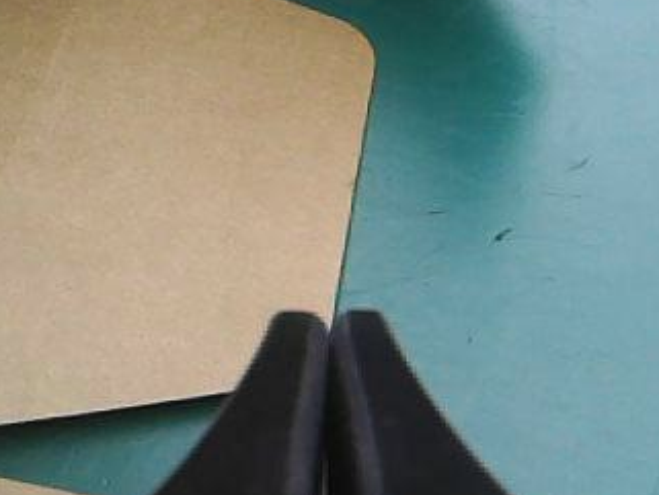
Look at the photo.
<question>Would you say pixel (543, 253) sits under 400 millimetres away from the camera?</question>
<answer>Yep.</answer>
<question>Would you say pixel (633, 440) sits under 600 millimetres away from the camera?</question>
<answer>Yep.</answer>
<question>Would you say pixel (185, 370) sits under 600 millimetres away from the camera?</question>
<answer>Yep.</answer>
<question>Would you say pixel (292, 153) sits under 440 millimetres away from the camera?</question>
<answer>Yep.</answer>
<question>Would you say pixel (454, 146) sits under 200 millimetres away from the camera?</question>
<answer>Nope.</answer>
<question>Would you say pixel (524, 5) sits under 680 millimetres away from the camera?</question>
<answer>Yep.</answer>
